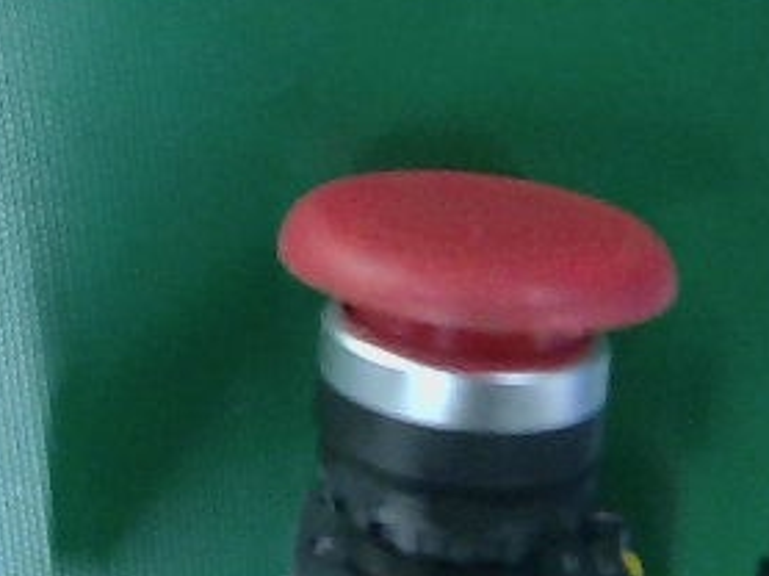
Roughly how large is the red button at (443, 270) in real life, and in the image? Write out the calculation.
Physical span ≈ 4.0 cm
Endpoints: (291, 270), (673, 270)
Span in pixels = 673 - 291 = 382 px
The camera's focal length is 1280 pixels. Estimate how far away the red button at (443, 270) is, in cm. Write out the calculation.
Depth = focal length · physical span / span in pixels = 1280 · 4.0 / 382 = 13.4 cm
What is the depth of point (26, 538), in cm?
15.7
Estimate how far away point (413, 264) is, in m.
0.129
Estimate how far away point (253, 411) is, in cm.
15.4
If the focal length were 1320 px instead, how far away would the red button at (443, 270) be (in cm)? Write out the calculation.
Depth = focal length · physical span / span in pixels = 1320 · 4.0 / 382 = 13.8 cm
